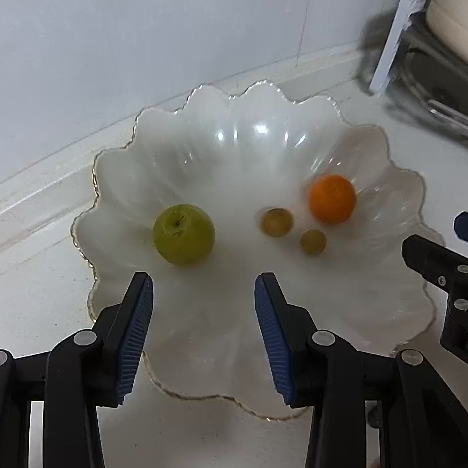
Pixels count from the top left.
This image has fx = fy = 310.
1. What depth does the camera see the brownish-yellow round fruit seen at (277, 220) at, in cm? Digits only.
25.6
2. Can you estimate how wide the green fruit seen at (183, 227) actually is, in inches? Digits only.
1.8
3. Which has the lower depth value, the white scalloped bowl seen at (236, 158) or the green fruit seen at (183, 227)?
green fruit
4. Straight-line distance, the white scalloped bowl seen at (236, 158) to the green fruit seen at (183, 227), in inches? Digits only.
4.4
